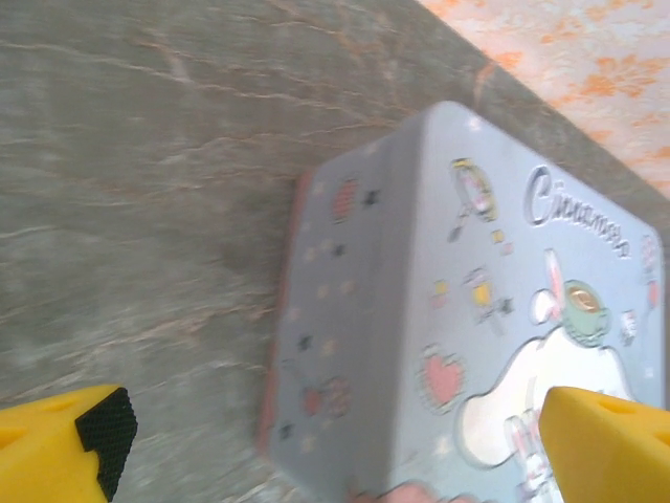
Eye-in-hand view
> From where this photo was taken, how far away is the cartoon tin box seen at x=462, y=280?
11.6 centimetres
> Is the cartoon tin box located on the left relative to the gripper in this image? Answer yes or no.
No
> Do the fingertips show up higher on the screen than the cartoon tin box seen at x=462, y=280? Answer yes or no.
No
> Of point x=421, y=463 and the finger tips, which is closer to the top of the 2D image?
The finger tips
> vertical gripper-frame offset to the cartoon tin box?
Up by 1.4 centimetres
